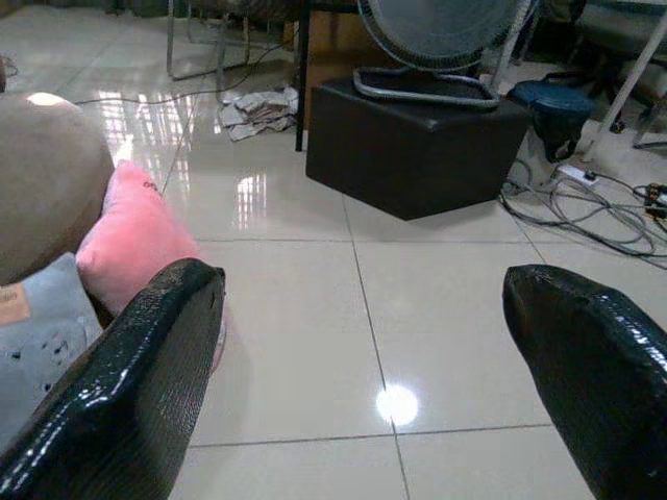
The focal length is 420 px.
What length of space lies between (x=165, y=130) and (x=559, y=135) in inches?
50.51

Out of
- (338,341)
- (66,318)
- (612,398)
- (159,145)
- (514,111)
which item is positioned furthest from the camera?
(159,145)

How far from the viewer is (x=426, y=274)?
1.051 m

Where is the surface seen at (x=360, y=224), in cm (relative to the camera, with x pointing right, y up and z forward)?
(7.8, 6.4, 117.5)

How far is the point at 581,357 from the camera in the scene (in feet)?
0.240

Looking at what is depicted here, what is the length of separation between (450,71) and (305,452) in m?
1.049

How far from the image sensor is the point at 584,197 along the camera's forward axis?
1.389 meters

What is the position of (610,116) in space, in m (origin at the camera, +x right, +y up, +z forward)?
(0.972, 0.459, 1.467)

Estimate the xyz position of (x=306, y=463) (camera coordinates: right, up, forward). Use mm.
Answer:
(-41, -360, 705)

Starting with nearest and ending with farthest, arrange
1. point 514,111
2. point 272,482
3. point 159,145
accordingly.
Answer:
point 272,482 → point 514,111 → point 159,145

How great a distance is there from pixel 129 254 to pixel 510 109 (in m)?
1.007

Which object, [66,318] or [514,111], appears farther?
[514,111]

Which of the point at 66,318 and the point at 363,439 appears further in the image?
the point at 363,439

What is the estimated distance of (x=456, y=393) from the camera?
32.44 inches

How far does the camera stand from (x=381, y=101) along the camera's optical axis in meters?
1.084

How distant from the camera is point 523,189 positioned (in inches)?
54.06

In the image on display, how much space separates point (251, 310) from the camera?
0.919 meters

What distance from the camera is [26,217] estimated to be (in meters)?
0.556

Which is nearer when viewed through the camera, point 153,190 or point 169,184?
point 153,190

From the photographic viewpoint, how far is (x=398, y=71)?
3.992ft

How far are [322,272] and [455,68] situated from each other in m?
0.637

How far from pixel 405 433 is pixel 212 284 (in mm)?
760

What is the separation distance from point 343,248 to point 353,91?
16.71 inches
